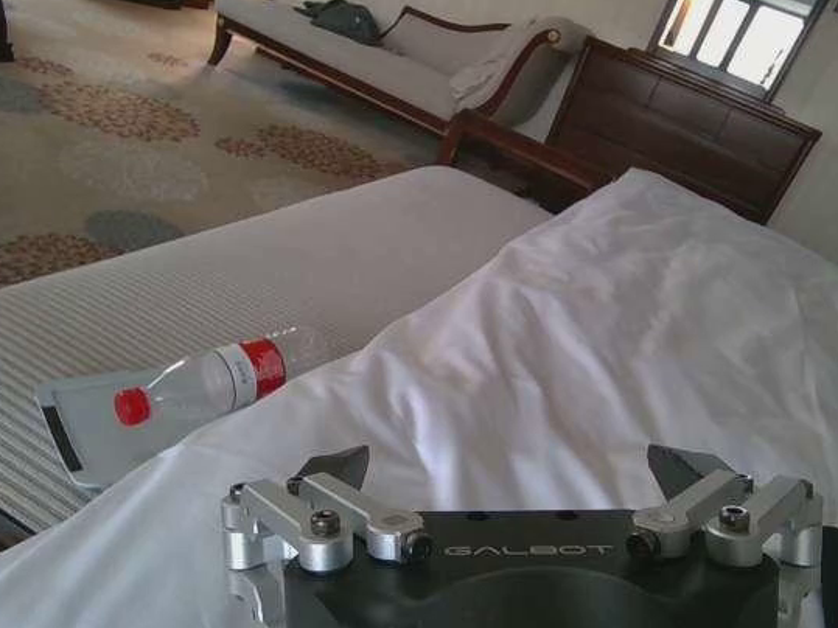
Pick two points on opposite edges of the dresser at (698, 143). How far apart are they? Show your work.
Physical size ≈ 112.8 cm
Edge pixels: (568, 88), (790, 182)
Apparent size = √((790 - 568)² + (182 - 88)²) = 241 px
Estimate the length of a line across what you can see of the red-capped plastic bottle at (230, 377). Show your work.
Physical size ≈ 21.6 cm
Edge pixels: (116, 416), (326, 346)
Apparent size = √((326 - 116)² + (416 - 346)²) = 221 px
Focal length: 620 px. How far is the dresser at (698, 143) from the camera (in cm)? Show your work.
Distance = focal length · physical size / apparent size = 620 · 112.8 / 241 = 290.2 cm
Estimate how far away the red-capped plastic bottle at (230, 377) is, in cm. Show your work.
Distance = focal length · physical size / apparent size = 620 · 21.6 / 221 = 60.6 cm
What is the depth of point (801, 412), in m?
0.666
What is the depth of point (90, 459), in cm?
49.8
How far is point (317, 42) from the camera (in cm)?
310.3
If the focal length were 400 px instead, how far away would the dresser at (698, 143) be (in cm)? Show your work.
Distance = focal length · physical size / apparent size = 400 · 112.8 / 241 = 187.2 cm
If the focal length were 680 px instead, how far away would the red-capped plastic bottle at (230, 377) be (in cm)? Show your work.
Distance = focal length · physical size / apparent size = 680 · 21.6 / 221 = 66.5 cm
